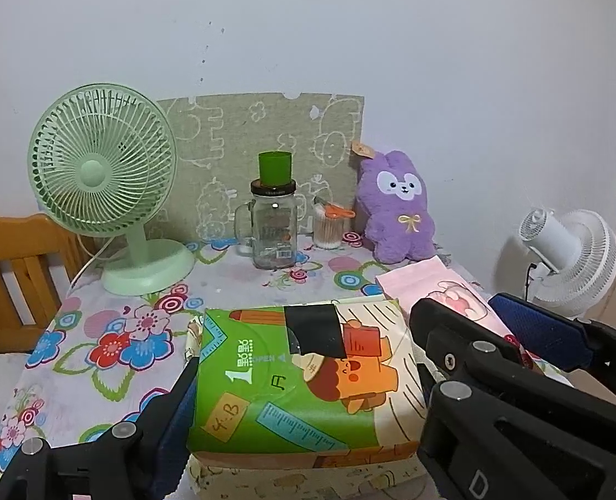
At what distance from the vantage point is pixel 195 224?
25.69 inches

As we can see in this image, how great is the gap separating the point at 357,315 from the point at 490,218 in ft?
2.674

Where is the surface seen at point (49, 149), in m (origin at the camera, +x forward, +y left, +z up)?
(0.328, 0.328, 0.136)

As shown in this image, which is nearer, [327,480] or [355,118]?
[327,480]

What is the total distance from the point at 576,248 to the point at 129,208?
35.66 inches

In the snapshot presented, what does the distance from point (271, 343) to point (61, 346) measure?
430mm

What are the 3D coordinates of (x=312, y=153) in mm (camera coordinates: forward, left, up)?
(638, -9, 187)

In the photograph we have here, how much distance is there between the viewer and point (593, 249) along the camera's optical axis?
58.9 cm

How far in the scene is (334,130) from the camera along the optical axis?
0.626 metres

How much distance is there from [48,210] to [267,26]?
0.470 metres

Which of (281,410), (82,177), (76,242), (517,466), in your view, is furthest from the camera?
(76,242)

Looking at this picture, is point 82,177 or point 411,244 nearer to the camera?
point 82,177

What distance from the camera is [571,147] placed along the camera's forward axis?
0.737 m

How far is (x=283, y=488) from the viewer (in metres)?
0.179

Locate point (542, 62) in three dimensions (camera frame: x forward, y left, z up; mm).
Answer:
(611, -591, 492)

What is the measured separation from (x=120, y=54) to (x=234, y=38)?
213 millimetres

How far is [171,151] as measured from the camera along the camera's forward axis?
15.82 inches

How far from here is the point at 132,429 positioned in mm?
67

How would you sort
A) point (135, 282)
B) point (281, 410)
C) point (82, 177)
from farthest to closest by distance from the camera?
1. point (135, 282)
2. point (82, 177)
3. point (281, 410)

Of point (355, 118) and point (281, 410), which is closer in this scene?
point (281, 410)

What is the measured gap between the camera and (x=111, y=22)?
438 millimetres

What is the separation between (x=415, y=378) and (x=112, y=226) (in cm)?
44.7

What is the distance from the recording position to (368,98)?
23.93 inches
